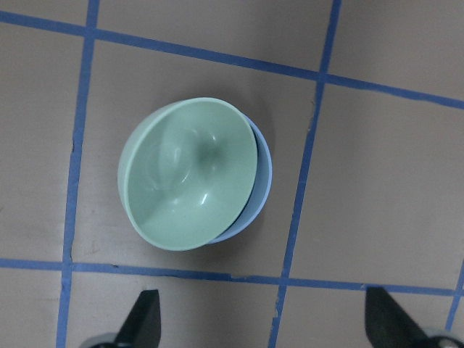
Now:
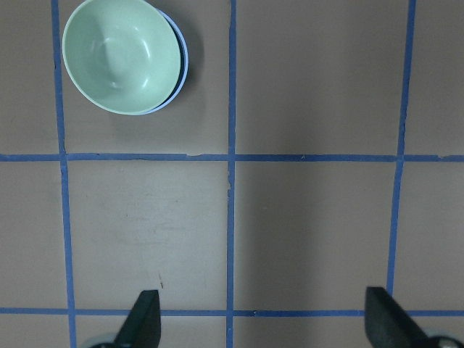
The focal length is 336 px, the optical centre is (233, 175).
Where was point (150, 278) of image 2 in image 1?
out of view
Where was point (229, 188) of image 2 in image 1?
[275, 315]
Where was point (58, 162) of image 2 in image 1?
[59, 273]
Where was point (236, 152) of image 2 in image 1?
[290, 276]
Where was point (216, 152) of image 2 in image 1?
[266, 274]
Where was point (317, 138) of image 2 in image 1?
[380, 266]
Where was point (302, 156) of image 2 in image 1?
[361, 285]
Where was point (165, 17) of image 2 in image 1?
[248, 127]
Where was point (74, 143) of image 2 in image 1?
[85, 250]
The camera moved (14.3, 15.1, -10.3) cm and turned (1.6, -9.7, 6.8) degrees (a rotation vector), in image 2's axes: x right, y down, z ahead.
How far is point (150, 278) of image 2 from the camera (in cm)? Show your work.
Match in image 1: out of view, so can't triangulate
Depth by eye: about 50.6 cm
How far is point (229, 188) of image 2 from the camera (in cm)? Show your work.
Match in image 1: (275, 315)
Lens distortion: small
Corrected for the turn = (275, 315) rotated by (-1.6, 9.7, -6.8) degrees = (353, 322)
Disparity in y = 322 - 188 = 134 px
Pixels from centre = 322 - 175 = 147 px
Depth = (focal length * move down - pixels from centre * move ahead) / disparity = (336 * 15.1 - 147 * (-10.3)) / 134 = (5073.6 - (-1514.1)) / 134 = 6587.7 / 134 = 49.2 cm
